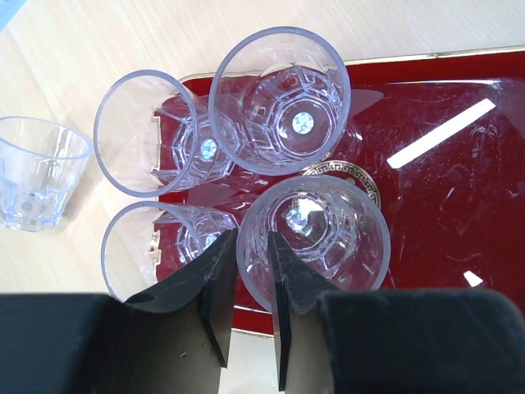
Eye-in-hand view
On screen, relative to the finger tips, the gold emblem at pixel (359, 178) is higher.
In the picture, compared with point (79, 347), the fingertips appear higher.
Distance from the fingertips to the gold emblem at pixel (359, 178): 9 cm.
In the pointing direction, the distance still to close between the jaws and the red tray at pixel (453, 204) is 3 cm.
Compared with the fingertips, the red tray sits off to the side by 11 cm right.
